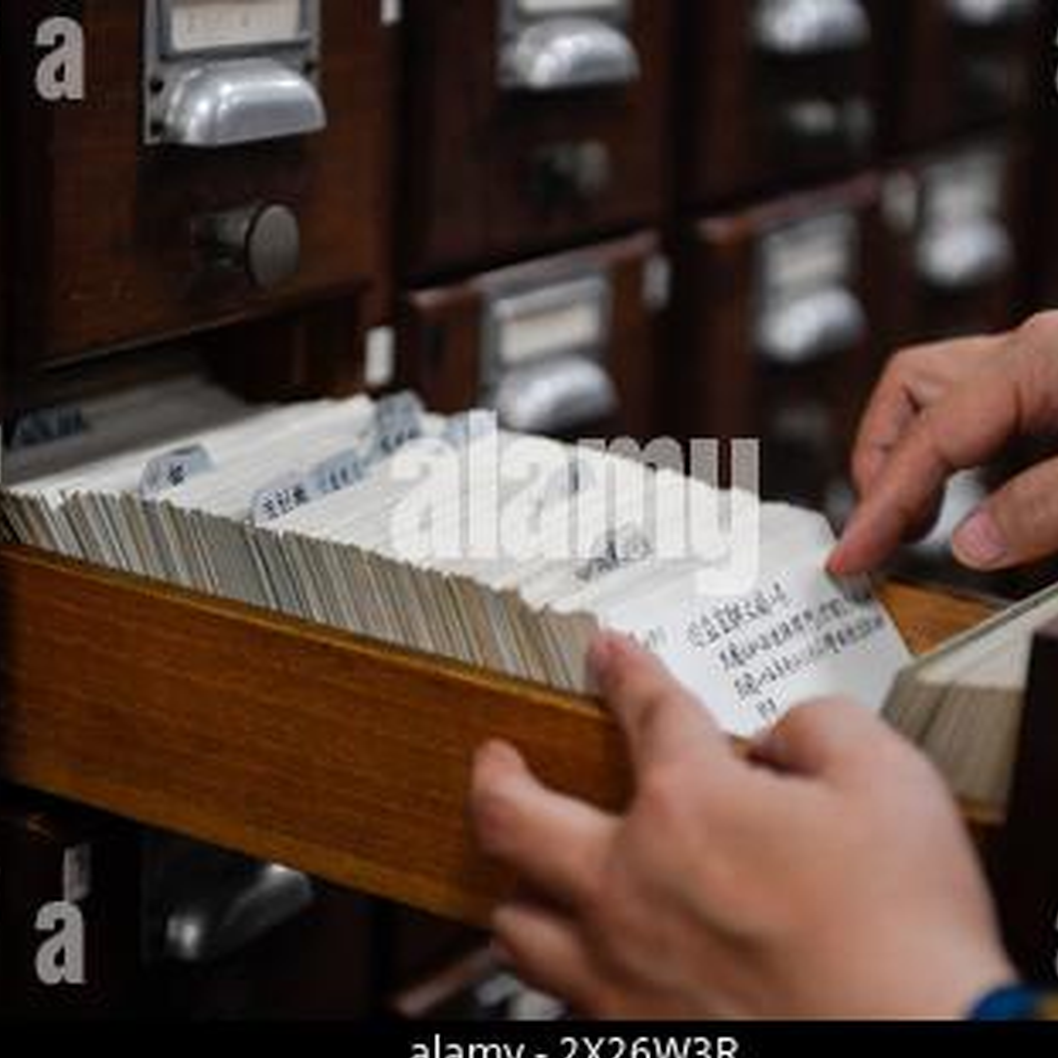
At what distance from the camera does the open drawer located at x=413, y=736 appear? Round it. 1.3 m
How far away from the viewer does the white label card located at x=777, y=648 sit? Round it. 1.3 m
